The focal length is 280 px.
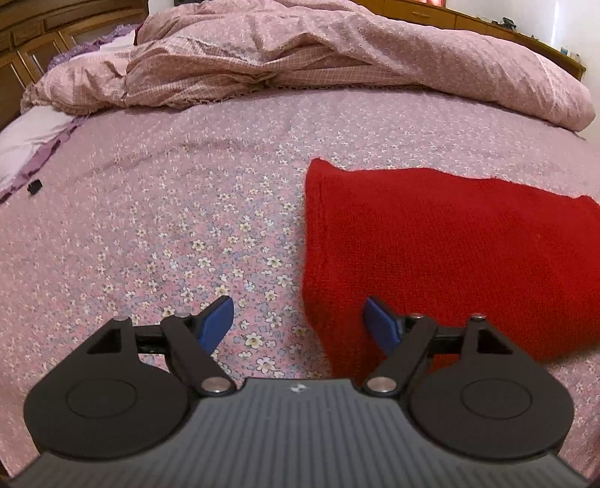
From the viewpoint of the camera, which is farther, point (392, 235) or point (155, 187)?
point (155, 187)

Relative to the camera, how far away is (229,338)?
0.600 ft

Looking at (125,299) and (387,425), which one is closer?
(387,425)

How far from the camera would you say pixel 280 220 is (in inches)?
10.31

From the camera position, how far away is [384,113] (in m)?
0.442

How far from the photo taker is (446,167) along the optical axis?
335mm

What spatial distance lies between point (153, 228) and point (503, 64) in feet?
2.640

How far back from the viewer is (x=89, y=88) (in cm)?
48.5

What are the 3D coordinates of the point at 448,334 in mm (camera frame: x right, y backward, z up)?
(56, -90, -37)

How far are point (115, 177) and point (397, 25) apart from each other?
0.606 meters

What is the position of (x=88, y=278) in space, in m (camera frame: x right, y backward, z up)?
(-0.202, -0.211, -0.041)

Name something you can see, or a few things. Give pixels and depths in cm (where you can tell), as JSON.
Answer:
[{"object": "floral bed sheet", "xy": [150, 225], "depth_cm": 25.9}, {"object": "rumpled pink quilt", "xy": [300, 56], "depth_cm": 46.1}, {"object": "folded red knit garment", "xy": [450, 255]}]

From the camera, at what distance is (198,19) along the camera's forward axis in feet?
2.117

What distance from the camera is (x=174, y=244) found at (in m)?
0.241

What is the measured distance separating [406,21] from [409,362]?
2.453 metres

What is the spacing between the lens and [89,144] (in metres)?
0.420

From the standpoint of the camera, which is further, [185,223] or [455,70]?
[455,70]

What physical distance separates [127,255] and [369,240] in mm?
216
